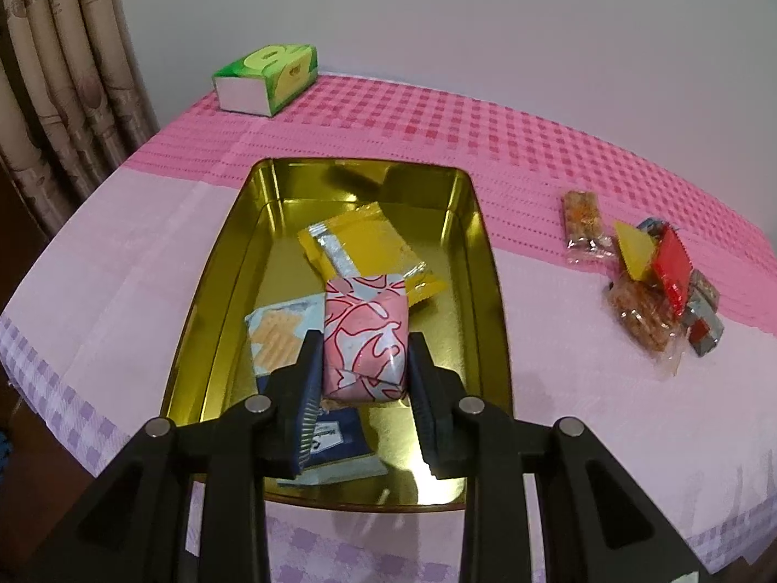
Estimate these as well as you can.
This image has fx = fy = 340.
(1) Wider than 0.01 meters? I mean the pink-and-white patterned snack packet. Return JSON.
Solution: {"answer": true}
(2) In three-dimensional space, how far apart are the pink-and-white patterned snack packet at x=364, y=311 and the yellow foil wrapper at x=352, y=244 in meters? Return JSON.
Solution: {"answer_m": 0.120}
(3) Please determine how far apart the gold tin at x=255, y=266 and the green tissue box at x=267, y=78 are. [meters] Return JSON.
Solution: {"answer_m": 0.254}
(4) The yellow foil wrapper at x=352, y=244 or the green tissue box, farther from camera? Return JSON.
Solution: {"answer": "green tissue box"}
